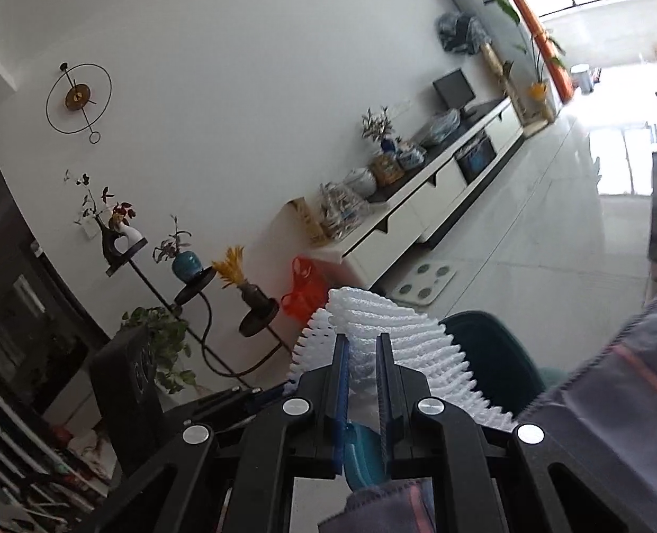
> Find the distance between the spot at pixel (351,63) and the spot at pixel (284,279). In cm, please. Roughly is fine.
144 cm.
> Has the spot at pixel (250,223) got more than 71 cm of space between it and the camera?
Yep.
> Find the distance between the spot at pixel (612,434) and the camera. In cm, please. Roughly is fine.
10 cm.
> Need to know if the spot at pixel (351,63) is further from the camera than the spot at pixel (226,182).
Yep.
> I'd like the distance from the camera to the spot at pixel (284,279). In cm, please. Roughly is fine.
175 cm.
